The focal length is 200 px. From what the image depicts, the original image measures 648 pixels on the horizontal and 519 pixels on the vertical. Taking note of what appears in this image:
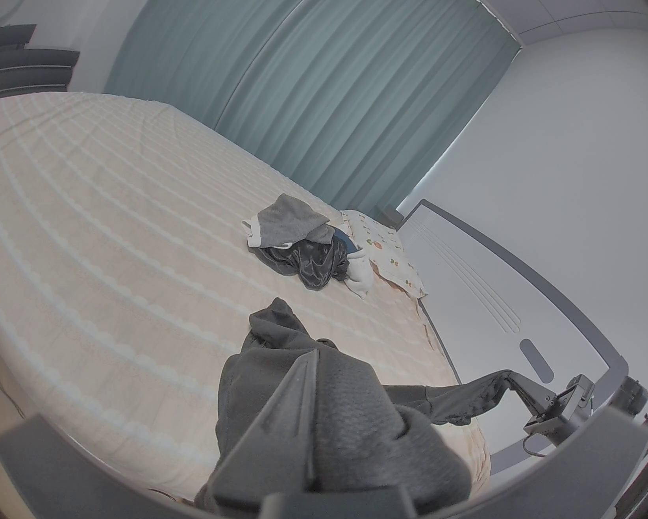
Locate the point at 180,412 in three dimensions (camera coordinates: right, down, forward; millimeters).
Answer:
(-161, 176, 169)

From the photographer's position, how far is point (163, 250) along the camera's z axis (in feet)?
1.026

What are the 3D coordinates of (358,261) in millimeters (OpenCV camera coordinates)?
(107, 8, 634)

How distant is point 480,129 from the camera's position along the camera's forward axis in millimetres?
1137

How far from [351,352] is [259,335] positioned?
227mm

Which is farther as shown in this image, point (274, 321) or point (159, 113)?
point (159, 113)

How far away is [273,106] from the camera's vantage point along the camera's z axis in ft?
4.426

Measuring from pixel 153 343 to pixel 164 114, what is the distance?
1.335 metres

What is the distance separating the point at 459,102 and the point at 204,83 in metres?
2.181

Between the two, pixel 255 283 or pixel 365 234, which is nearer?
pixel 255 283

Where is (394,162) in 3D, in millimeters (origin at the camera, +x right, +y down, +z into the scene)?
(597, -815, 1573)

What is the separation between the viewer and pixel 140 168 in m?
0.408

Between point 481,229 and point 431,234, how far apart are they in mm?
313

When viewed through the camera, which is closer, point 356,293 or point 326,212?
point 356,293

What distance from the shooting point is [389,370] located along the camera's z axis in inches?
17.88

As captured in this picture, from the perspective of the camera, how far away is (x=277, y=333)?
28.0 centimetres

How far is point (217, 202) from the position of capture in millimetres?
539

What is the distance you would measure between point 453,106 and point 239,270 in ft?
6.668

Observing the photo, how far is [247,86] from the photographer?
1255 millimetres

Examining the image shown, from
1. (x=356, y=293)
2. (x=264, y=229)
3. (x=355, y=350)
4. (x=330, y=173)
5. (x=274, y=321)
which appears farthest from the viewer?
(x=330, y=173)

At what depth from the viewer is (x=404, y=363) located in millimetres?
511

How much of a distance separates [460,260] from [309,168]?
1.312 meters

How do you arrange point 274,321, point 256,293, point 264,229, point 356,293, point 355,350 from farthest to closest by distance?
point 356,293 → point 264,229 → point 355,350 → point 256,293 → point 274,321
